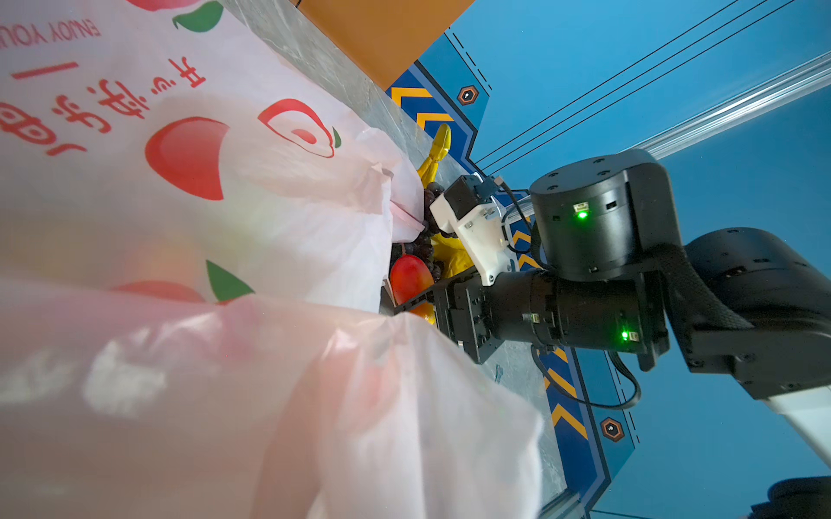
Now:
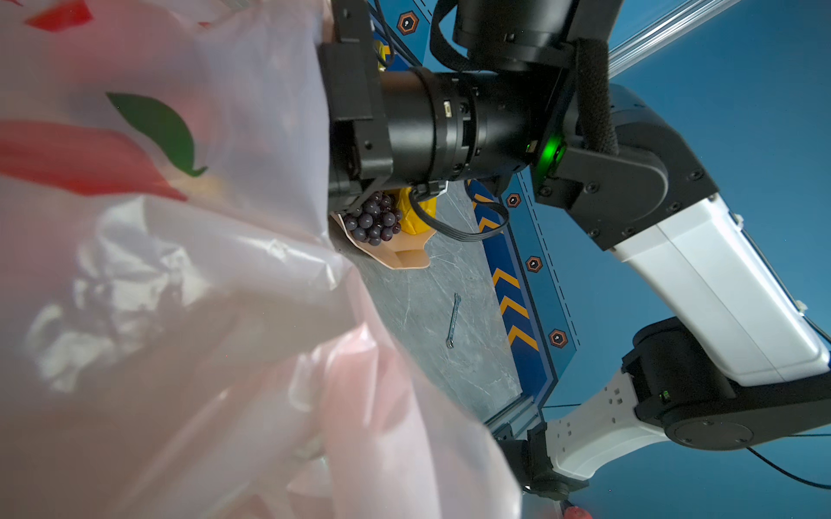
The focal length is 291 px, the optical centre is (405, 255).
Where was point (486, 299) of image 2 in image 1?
[529, 372]
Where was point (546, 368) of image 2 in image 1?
[597, 462]
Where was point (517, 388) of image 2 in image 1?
[561, 482]
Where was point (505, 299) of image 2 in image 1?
[550, 372]
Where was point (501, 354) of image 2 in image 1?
[544, 437]
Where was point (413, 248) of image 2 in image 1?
hidden
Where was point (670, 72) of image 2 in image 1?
[750, 150]
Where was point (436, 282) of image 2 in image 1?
hidden
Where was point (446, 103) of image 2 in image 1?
moved
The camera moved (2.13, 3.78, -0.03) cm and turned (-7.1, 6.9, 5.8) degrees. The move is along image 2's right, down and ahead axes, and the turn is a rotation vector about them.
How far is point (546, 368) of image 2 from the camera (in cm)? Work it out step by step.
Same point in image 1: (597, 462)
Lens distortion: small, but non-square pixels can throw off triangulation
Depth ≈ 76.4 cm
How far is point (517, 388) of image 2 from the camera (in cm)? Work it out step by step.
Same point in image 1: (561, 482)
Lens distortion: small, but non-square pixels can throw off triangulation
Depth ≈ 72.5 cm
